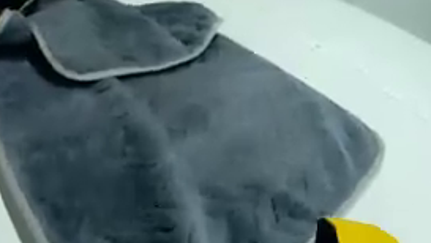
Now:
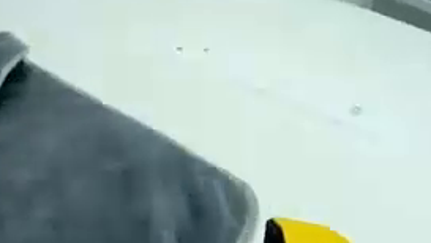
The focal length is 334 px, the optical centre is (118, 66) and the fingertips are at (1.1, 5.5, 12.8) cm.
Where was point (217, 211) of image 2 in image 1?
[364, 139]
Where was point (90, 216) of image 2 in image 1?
[293, 124]
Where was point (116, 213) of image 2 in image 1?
[307, 125]
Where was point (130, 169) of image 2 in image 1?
[311, 103]
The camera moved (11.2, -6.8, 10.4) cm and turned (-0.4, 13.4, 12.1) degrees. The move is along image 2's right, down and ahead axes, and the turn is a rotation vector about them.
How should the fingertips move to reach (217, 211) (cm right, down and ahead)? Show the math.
Same point in image 1: (364, 139)
Lens distortion: too large to triangulate
Depth by eye ≈ 18.7 cm
Right of the camera ≈ 6.2 cm
Down from the camera ≈ 9.0 cm
Offset = (right, down, depth) - fingertips = (6.2, 9.0, 18.7) - (1.1, 5.5, 12.8) = (5.1, 3.5, 5.9) cm
Between the fingers? no
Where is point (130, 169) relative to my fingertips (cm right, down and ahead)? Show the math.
Same point in image 1: (311, 103)
Lens distortion: significant, but it mostly cancels in the depth
With the camera's turn undone = (311, 103) rotated by (0.4, -13.4, -12.1) degrees = (221, 68)
Disparity in y = 68 - 169 = -101 px
Pixels from centre = 68 - 66 = 2 px
Depth = (focal length × move down - pixels from centre × move ahead) / disparity = (334 × (-6.8) - 2 × 10.4) / (-101) = (-2271.2 - 20.8) / (-101) = -2292 / (-101) = 22.7 cm
Right of the camera ≈ 0.8 cm
Down from the camera ≈ 7.2 cm
Offset = (right, down, depth) - fingertips = (0.8, 7.2, 22.7) - (1.1, 5.5, 12.8) = (-0.3, 1.7, 9.9) cm
Between the fingers? no
